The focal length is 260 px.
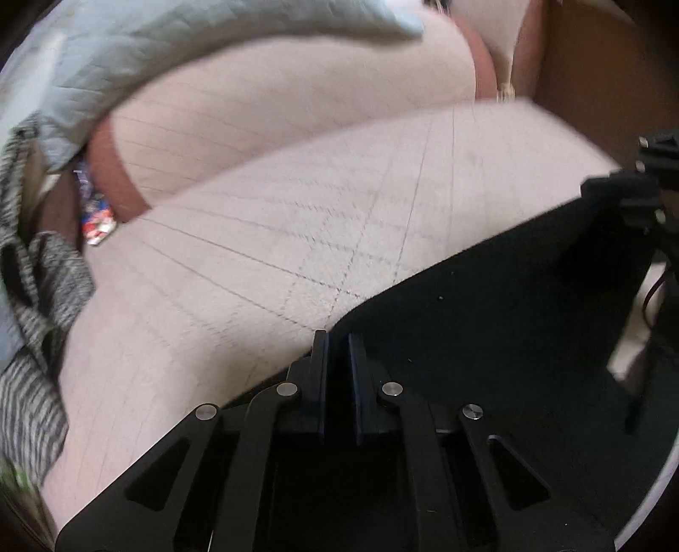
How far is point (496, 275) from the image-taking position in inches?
5.98

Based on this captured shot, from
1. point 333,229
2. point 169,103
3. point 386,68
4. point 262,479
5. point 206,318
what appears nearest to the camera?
point 262,479

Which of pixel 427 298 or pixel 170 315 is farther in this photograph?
pixel 170 315

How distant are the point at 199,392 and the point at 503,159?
0.378 m

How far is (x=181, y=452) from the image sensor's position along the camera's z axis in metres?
0.053

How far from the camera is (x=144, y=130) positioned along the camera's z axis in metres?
0.247

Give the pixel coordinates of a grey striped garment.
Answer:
(34, 305)

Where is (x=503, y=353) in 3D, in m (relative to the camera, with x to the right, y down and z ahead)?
(0.097, 0.044, 0.124)

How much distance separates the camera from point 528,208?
0.637ft

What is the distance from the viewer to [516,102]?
0.364 m

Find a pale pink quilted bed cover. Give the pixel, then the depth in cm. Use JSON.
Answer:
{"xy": [297, 213], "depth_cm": 23.0}

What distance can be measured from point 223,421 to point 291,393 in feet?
0.082

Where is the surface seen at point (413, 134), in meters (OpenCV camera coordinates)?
(0.102, -0.187, 0.295)

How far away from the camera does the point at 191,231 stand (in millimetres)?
246

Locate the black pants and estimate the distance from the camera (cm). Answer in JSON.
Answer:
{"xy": [488, 322], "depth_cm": 13.7}

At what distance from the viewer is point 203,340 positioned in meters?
0.169

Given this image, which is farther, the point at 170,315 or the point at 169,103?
the point at 169,103

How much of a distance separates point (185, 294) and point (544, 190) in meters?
0.372

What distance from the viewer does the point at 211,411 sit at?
2.70 inches

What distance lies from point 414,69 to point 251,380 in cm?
45.7
